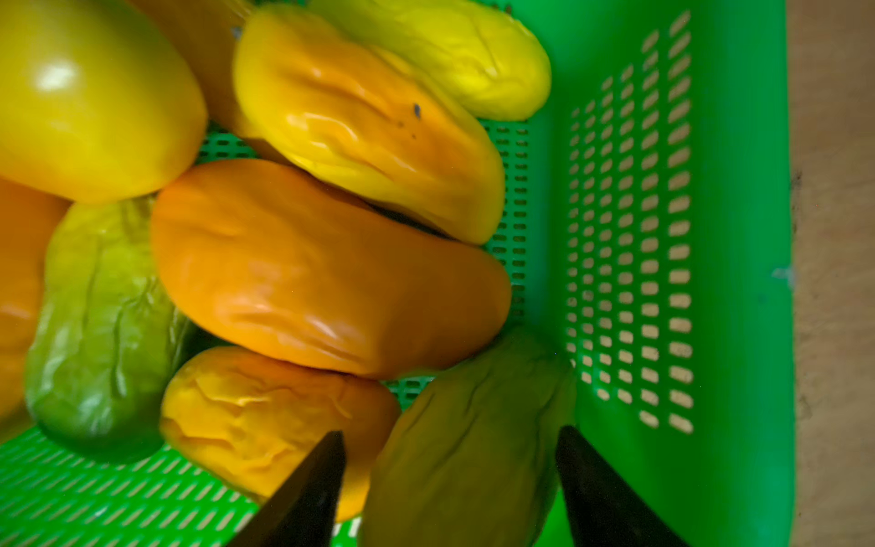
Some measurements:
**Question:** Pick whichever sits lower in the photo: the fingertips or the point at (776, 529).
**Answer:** the point at (776, 529)

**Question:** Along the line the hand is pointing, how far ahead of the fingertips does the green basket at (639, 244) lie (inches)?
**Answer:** 1.8 in

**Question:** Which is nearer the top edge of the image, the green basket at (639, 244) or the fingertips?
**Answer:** the green basket at (639, 244)

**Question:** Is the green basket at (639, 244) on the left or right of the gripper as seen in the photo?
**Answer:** right

